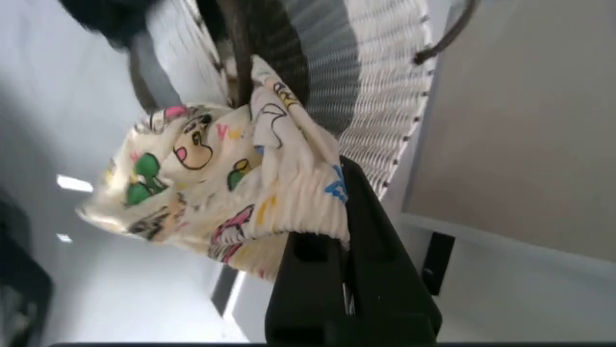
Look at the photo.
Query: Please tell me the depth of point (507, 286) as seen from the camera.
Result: 89.3cm
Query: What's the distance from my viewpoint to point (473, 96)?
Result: 98.6cm
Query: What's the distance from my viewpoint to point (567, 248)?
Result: 73.3cm
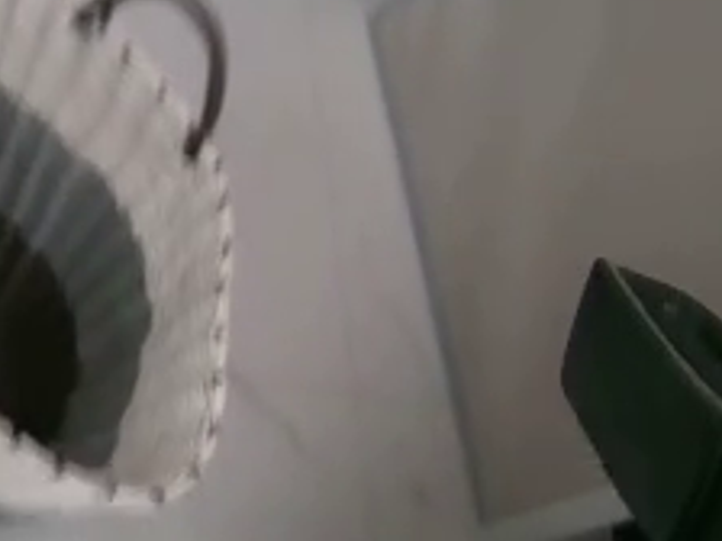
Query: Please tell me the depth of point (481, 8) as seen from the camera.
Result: 147.4cm
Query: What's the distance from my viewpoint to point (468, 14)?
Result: 148.7cm
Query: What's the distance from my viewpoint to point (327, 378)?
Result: 130.0cm
